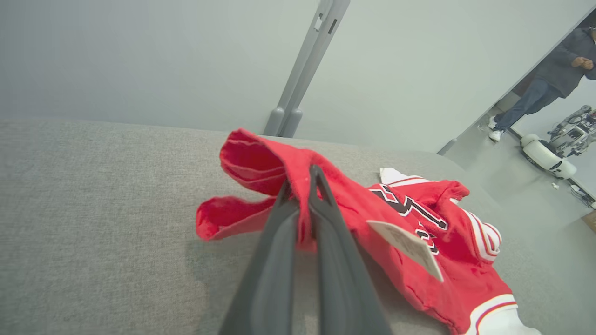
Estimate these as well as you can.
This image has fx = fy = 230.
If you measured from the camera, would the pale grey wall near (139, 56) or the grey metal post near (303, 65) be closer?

the pale grey wall

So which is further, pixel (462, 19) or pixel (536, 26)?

pixel (536, 26)

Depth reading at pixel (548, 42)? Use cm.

around 84.5 centimeters

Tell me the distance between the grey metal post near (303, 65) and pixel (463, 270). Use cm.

around 53.2 centimeters

